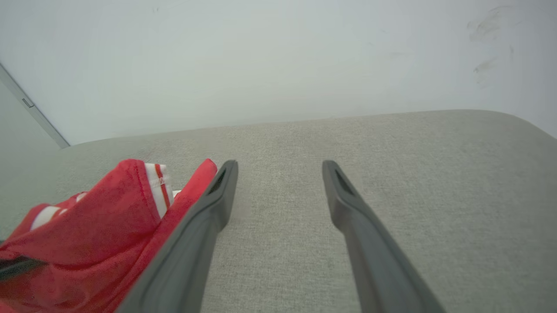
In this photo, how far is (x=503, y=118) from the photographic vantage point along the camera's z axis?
13.63 inches

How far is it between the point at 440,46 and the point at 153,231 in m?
0.627

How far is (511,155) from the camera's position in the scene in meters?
0.265

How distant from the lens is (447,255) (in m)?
0.182

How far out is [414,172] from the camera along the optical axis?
26.4cm

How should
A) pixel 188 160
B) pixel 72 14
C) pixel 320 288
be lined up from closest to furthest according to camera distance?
pixel 320 288 < pixel 188 160 < pixel 72 14

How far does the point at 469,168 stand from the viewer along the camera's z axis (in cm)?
25.6

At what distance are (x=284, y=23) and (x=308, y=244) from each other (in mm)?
473

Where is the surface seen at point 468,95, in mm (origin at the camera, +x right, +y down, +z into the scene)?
(474, -145, 507)

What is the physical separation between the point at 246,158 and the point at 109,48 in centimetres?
56.6

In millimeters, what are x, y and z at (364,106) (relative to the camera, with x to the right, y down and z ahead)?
(232, -127, 567)

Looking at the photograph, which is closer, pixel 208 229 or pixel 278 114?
pixel 208 229

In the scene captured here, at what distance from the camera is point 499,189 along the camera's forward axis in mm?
224

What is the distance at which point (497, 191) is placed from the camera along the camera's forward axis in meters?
0.223

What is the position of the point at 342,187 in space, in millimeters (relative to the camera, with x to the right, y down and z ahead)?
(28, 14, 90)

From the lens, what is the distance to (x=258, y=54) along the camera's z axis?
52.7cm

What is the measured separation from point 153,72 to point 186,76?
10.1 cm

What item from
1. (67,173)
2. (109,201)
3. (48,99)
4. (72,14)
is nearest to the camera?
(109,201)

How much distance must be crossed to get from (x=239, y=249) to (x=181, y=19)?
0.548m

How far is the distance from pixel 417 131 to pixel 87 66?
872 mm

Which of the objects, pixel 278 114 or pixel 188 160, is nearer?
pixel 188 160

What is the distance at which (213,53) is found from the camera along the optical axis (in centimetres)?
54.2

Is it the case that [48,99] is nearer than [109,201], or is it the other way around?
[109,201]
